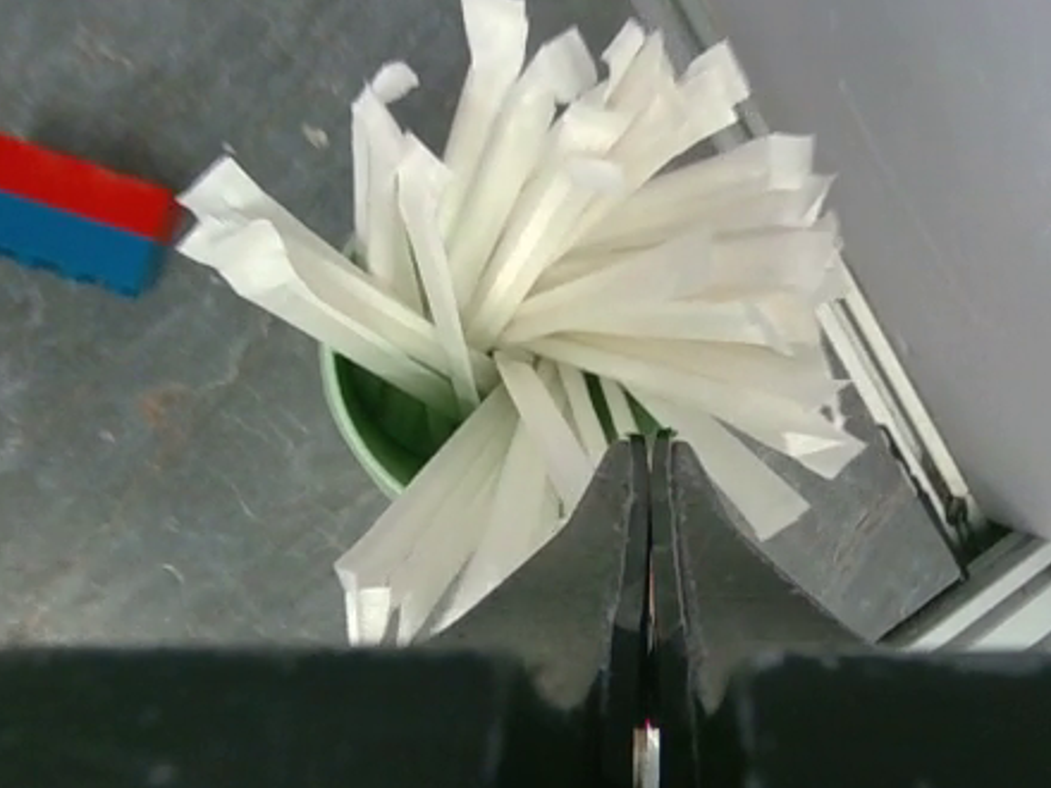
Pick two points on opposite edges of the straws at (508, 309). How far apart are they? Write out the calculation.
True size ≈ 14.2 cm
Opposite edges: (327, 390), (814, 174)
Apparent size = √((814 - 327)² + (390 - 174)²) = 533 px
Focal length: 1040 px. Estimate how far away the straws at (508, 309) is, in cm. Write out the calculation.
Distance from the camera = focal length · true size / apparent size = 1040 · 14.2 / 533 = 27.7 cm
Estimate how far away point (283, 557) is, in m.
0.423
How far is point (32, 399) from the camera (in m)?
0.399
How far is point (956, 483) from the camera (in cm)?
54.3
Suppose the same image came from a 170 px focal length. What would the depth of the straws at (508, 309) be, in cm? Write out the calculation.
Distance from the camera = focal length · true size / apparent size = 170 · 14.2 / 533 = 4.5 cm
